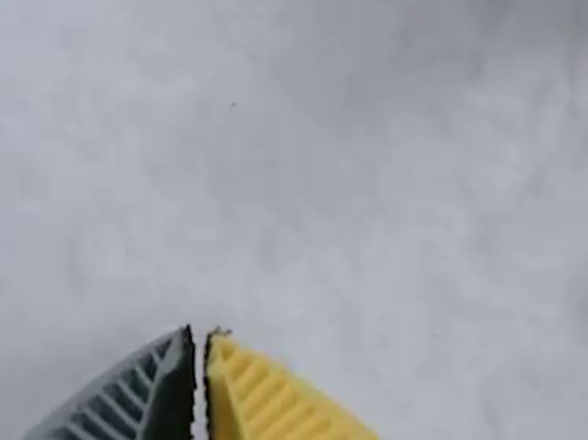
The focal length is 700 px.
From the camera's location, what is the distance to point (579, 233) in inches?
5.84

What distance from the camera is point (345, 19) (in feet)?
0.558

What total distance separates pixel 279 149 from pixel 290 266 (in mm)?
28

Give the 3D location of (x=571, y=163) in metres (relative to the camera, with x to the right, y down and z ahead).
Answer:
(0.058, -0.012, 0.153)

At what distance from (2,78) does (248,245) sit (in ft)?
0.275

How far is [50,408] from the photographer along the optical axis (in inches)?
6.14

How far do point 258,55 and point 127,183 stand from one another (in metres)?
0.044

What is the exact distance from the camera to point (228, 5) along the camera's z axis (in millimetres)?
177

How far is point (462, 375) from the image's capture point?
145 mm

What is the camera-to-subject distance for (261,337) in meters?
0.153

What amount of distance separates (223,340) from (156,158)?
0.057m

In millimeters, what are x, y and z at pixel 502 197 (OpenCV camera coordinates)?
(44, -5, 153)

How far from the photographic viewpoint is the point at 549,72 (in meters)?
0.160

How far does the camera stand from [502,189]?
0.153 m

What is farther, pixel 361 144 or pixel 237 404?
pixel 361 144

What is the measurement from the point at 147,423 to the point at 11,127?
0.105m

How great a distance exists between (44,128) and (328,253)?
80 mm

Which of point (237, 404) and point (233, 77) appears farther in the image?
point (233, 77)

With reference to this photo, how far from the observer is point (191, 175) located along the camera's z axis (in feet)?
0.543

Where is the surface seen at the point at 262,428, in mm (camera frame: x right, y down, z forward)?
(-5, 32, 107)
